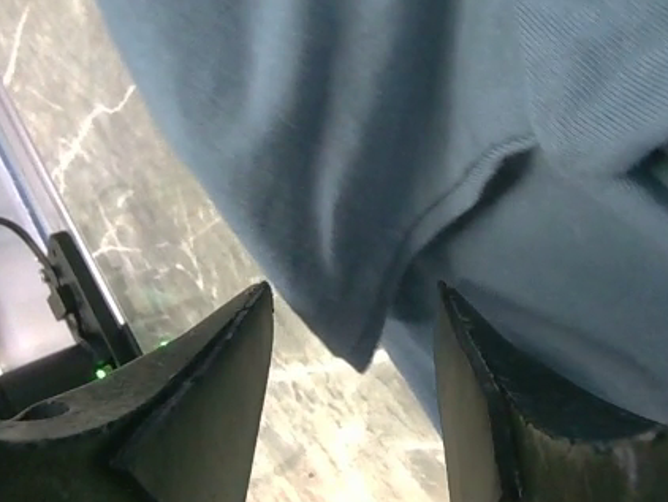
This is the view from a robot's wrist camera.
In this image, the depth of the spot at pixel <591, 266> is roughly 11.4 cm.
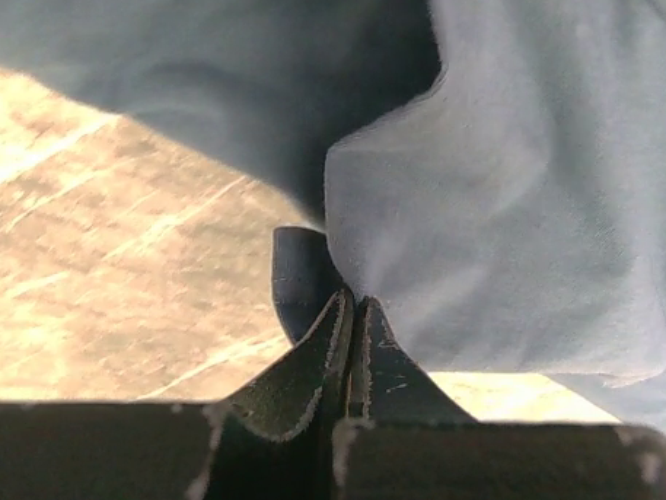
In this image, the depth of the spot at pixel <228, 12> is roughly 13.5 cm.
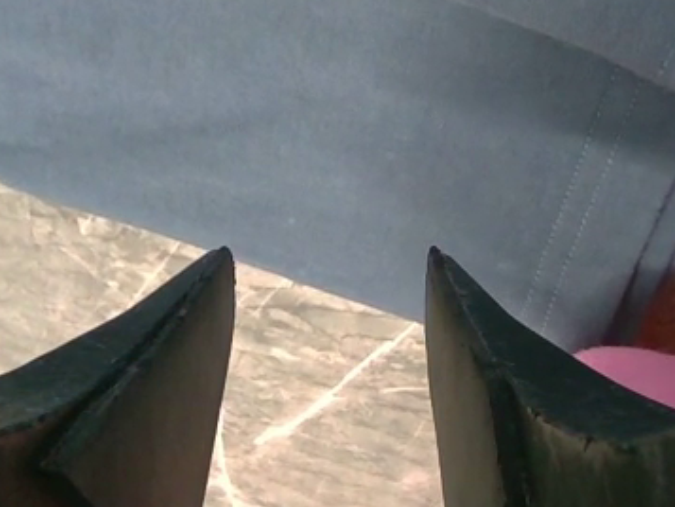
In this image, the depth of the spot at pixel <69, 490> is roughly 7.0 cm.
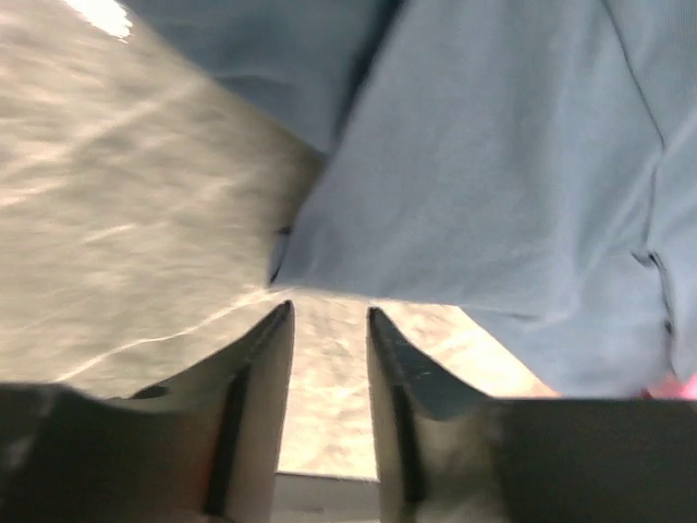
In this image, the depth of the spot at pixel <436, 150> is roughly 17.1 cm.
